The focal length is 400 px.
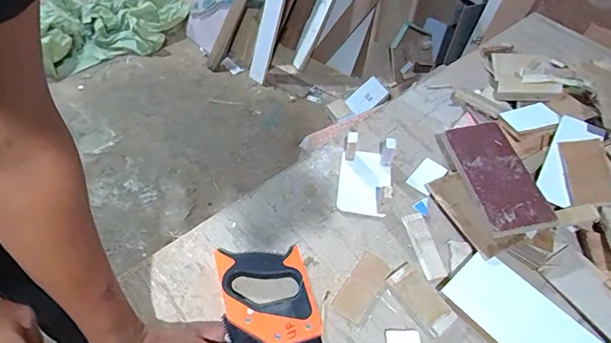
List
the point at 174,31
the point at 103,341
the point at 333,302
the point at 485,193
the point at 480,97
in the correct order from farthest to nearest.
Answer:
the point at 174,31 → the point at 480,97 → the point at 485,193 → the point at 333,302 → the point at 103,341

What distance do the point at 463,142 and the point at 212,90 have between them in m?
1.353

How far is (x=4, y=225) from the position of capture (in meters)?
0.305

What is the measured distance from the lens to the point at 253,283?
1.788ft

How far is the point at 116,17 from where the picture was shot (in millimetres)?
1931

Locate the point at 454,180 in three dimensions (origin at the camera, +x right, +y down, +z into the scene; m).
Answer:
(0.231, 0.014, 0.622)

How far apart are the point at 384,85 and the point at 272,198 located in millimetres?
1193

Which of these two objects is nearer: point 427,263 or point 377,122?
point 427,263

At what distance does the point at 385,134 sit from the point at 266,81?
4.067ft

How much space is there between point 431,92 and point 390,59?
0.965 metres

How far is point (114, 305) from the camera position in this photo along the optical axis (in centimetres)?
41.2

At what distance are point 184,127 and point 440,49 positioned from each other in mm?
1146

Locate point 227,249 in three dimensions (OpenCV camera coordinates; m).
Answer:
(-0.112, 0.111, 0.573)

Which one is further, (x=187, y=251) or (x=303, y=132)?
(x=303, y=132)

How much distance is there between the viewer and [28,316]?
0.355m

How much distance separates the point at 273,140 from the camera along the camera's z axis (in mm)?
1655

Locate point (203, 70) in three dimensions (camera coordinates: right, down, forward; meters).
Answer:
(-0.471, -0.471, 1.860)

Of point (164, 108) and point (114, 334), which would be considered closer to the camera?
point (114, 334)

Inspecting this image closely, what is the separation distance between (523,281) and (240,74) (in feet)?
5.052

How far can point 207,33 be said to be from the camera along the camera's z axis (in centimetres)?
189.4

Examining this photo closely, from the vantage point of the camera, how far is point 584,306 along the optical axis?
0.529 metres

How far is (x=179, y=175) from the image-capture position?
58.93 inches

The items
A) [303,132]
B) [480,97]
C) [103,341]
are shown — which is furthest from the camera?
[303,132]
